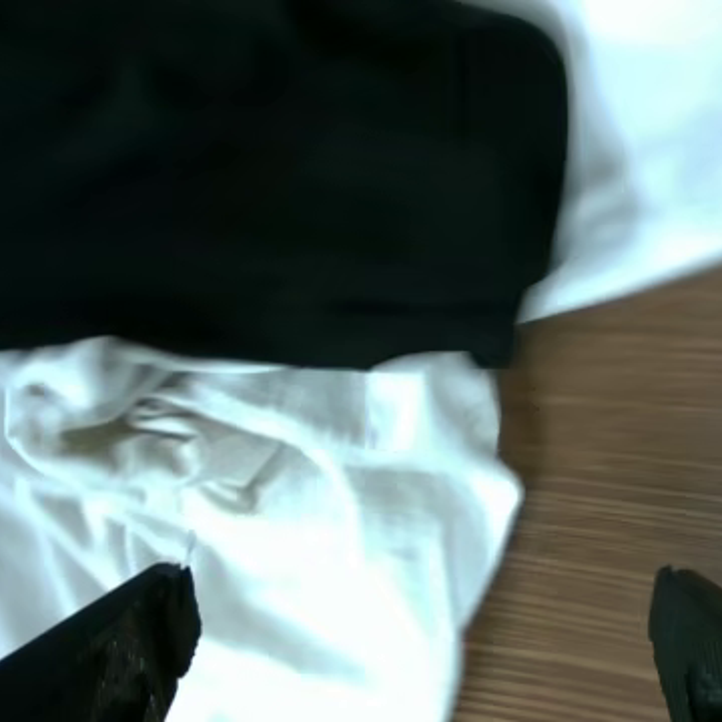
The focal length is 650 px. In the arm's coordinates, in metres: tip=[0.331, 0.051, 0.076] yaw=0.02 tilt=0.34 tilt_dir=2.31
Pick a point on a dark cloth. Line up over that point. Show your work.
Dark cloth: at (243, 179)
Going straight down, the gripper lands at: (497, 430)
Gap right in the image ≈ -0.075 m
Gap up in the image ≈ 0.070 m
Image right, in the arm's axes = (cos(yaw), sin(yaw)) = (cos(0.02), sin(0.02)) = (1.000, 0.020)
Image up, in the arm's axes = (-sin(yaw), cos(yaw)) = (-0.020, 1.000)
Move = gap right · image right + gap up · image up = -0.075 · (1.000, 0.020) + 0.070 · (-0.020, 1.000) = (-0.076, 0.069) m
New position = tip + move = (0.331, 0.051) + (-0.076, 0.069) = (0.255, 0.120) m
Distance to move = √((-0.076)² + 0.069²) = 0.103 m
Lined up before the move (within 0.02 m)? 0.103 ≥ 0.02, so no
